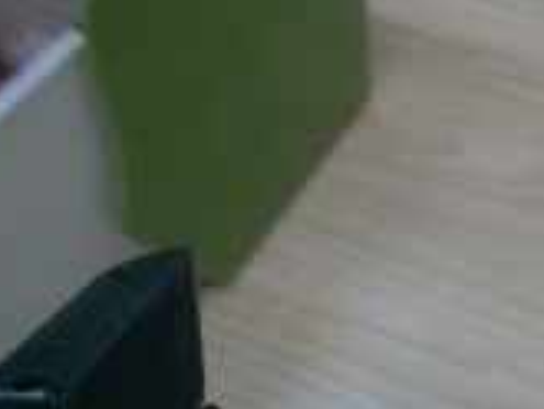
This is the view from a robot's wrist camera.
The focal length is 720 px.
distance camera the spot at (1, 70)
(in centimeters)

It's roughly 28.7cm from the lens.

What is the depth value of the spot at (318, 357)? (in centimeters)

It's 23.9cm away.

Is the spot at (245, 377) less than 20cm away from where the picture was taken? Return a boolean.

False

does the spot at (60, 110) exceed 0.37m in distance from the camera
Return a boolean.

False

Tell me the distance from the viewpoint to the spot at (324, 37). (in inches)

Estimated at 10.6in.

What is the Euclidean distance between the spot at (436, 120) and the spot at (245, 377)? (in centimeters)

Somewhere around 14.5cm.

